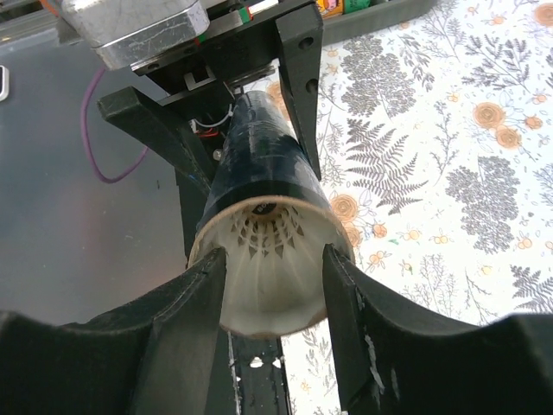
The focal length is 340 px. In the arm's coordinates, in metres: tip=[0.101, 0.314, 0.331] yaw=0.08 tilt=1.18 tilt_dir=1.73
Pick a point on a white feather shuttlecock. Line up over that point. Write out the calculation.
White feather shuttlecock: at (273, 237)
Going straight down, the gripper lands at: (281, 260)
Error right in the picture ≈ -0.005 m
Error up in the picture ≈ 0.013 m
Picture right, in the arm's axes = (cos(yaw), sin(yaw)) = (cos(0.08), sin(0.08)) = (0.997, 0.080)
Picture up, in the arm's axes = (-sin(yaw), cos(yaw)) = (-0.080, 0.997)
Move = error right × picture right + error up × picture up = -0.005 × (0.997, 0.080) + 0.013 × (-0.080, 0.997) = (-0.006, 0.013) m
New position = tip + move = (0.101, 0.314) + (-0.006, 0.013) = (0.095, 0.327) m
Distance to move = √((-0.006)² + 0.013²) = 0.014 m
Lined up before moving (within 0.02 m)? 0.014 < 0.02, so yes
